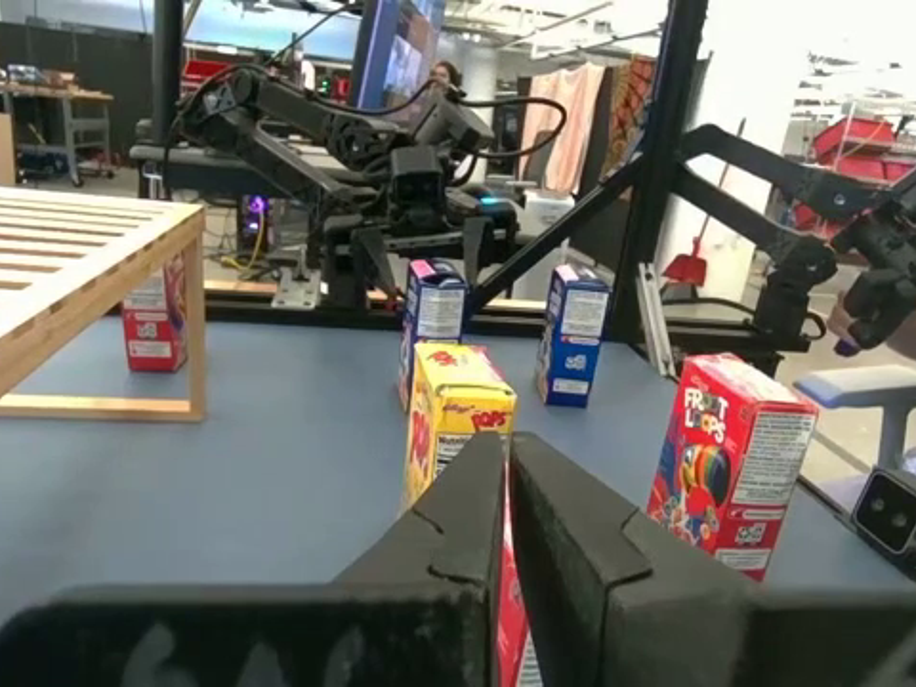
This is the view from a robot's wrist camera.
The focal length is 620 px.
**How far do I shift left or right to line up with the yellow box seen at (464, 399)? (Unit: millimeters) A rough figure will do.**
3 mm left, approximately.

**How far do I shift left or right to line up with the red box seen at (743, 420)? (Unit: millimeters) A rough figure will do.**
152 mm right, approximately.

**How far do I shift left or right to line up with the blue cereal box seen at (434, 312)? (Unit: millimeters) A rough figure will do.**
24 mm left, approximately.

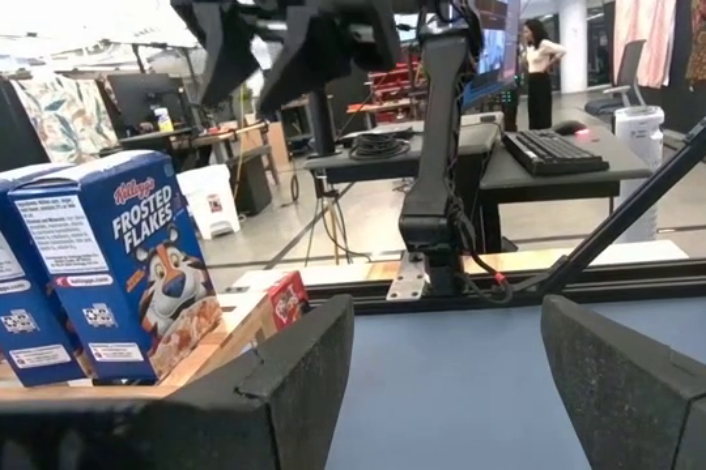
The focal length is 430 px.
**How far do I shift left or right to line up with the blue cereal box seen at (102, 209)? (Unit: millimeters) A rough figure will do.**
175 mm left, approximately.

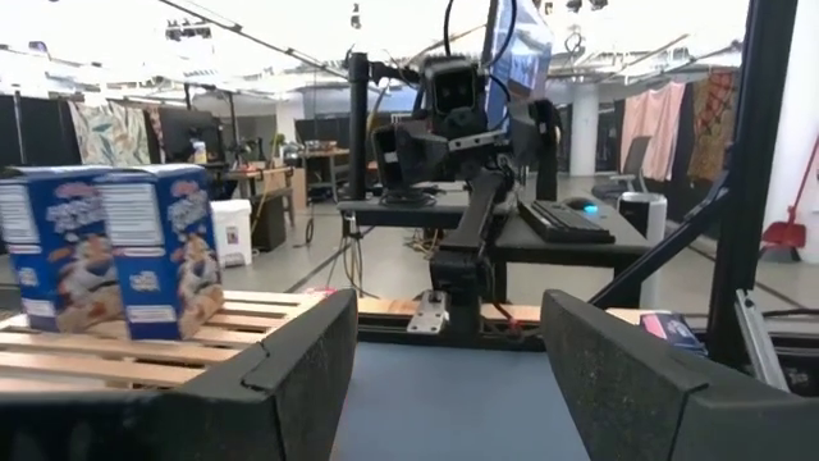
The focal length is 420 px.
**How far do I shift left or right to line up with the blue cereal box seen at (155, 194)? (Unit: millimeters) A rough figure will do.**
186 mm left, approximately.

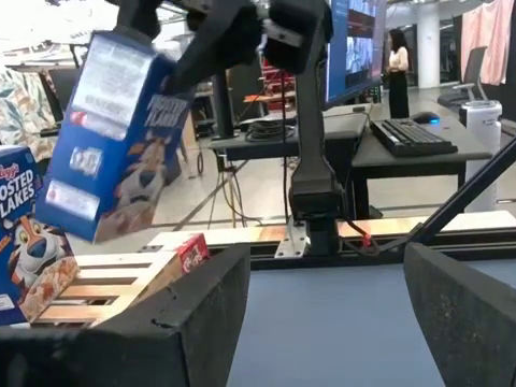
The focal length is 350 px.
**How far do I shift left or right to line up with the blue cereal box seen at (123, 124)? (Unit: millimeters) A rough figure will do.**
110 mm left, approximately.

